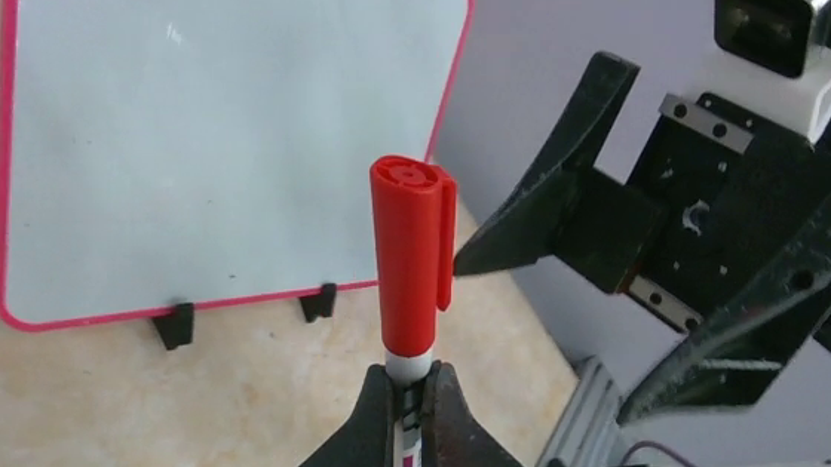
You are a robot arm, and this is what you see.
the on-screen vertical direction for getting the whiteboard at (226,68) to the red cap at (414,187) is down
the red cap at (414,187) is the destination; in depth from the camera, the whiteboard at (226,68) goes closer
If the red cap at (414,187) were picked up and set down at the whiteboard at (226,68), it would have traveled across the image to the left.
